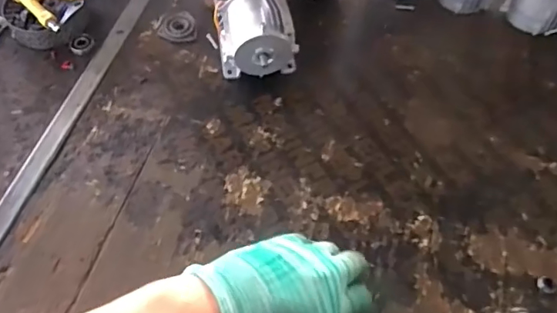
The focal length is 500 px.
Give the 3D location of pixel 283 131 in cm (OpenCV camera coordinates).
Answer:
(0.7, -3.9, 77.5)

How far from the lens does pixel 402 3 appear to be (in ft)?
3.023

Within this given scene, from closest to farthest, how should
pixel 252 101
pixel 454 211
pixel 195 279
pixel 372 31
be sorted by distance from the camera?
pixel 195 279 → pixel 454 211 → pixel 252 101 → pixel 372 31

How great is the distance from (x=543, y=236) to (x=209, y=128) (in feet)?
1.622

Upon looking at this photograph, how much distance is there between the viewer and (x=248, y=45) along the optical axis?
29.46 inches

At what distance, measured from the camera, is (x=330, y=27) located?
89.7cm

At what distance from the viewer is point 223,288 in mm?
349

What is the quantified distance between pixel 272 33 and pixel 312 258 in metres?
0.434

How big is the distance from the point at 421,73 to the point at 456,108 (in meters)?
0.087

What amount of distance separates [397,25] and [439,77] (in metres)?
0.131

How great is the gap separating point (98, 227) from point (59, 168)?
0.380 feet

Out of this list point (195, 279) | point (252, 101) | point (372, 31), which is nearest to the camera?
point (195, 279)

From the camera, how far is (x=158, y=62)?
0.828 metres

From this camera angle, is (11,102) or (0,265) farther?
(11,102)

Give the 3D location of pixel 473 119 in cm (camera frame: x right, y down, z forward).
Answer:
(30.7, -5.9, 80.4)

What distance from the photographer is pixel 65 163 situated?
0.727 meters

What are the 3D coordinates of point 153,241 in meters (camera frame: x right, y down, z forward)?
(-0.167, 0.114, 0.672)

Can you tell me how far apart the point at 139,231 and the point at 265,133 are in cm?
23.5

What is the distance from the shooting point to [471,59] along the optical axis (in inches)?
34.54

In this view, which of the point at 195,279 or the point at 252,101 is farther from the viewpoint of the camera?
the point at 252,101

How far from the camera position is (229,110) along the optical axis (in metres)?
0.786

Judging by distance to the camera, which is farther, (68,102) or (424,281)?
(68,102)

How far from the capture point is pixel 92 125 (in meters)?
0.760
